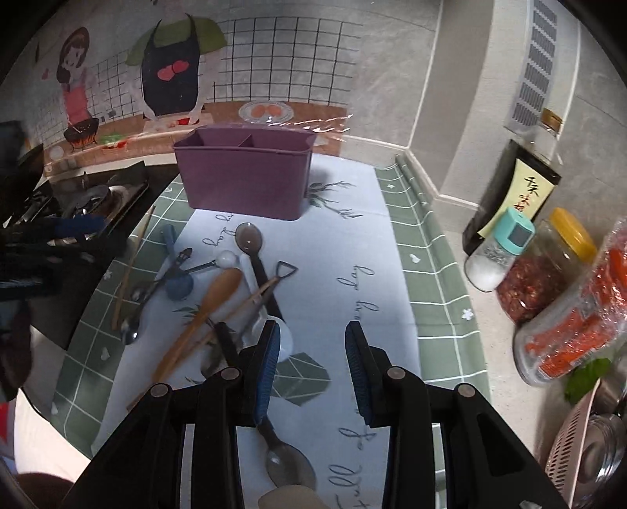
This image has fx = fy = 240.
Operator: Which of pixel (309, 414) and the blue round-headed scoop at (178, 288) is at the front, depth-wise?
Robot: pixel (309, 414)
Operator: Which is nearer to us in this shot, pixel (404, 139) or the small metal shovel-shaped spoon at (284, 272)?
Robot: small metal shovel-shaped spoon at (284, 272)
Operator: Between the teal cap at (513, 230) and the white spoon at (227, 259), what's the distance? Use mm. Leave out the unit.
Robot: 347
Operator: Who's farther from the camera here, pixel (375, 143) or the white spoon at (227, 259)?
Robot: pixel (375, 143)
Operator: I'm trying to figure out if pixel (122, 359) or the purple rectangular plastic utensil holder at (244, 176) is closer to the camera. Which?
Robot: pixel (122, 359)
